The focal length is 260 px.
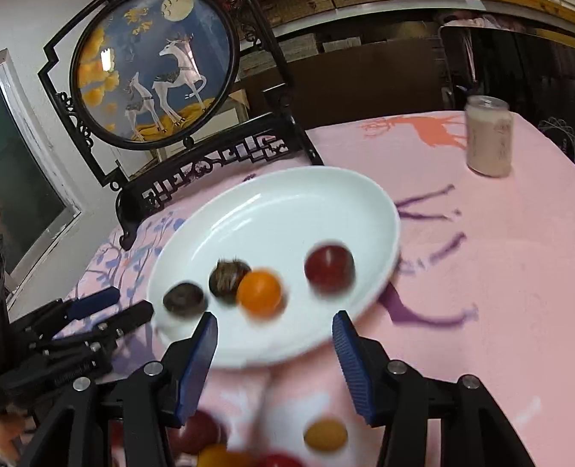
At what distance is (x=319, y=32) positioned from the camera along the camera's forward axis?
85.1 cm

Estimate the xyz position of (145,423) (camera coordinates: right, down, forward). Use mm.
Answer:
(-37, 49, 47)

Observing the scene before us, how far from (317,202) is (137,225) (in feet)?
1.242

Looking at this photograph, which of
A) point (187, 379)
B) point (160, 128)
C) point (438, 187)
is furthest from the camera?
point (160, 128)

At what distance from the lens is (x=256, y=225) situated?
0.312m

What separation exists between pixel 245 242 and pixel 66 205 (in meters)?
1.319

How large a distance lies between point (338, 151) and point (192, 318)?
13.15 inches

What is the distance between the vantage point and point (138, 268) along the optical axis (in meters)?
0.352

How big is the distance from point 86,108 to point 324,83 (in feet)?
2.881

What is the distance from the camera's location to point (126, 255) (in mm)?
414

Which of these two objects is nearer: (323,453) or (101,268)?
(323,453)

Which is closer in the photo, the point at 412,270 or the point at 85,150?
the point at 412,270

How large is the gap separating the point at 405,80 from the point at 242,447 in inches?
43.59

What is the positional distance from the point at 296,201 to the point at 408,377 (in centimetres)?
26.2

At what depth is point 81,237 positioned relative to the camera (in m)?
1.018

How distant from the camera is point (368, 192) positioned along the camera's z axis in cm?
25.2

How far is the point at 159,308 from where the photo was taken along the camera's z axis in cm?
22.2

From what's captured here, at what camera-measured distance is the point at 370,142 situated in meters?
0.402

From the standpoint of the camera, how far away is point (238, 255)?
0.283 meters

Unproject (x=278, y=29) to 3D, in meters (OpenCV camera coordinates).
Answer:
(-0.024, -0.840, 0.837)

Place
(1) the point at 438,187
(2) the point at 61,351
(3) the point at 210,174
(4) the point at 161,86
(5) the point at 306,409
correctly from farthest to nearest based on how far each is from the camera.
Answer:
(3) the point at 210,174 → (4) the point at 161,86 → (1) the point at 438,187 → (5) the point at 306,409 → (2) the point at 61,351

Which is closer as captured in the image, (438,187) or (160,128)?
(438,187)

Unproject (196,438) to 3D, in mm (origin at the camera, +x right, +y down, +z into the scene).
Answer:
(-55, 126, 118)
